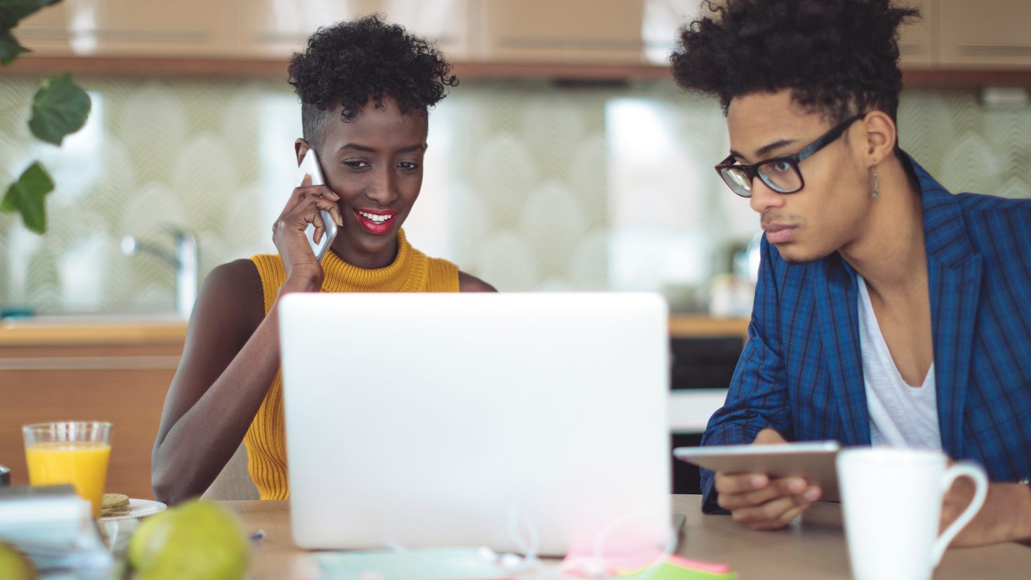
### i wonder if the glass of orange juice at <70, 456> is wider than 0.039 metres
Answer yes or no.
Yes.

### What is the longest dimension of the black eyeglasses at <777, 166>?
Estimated 0.17 metres.

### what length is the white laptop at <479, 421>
0.31 metres, roughly.

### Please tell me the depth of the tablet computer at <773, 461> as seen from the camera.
I'd say 1.35 metres.

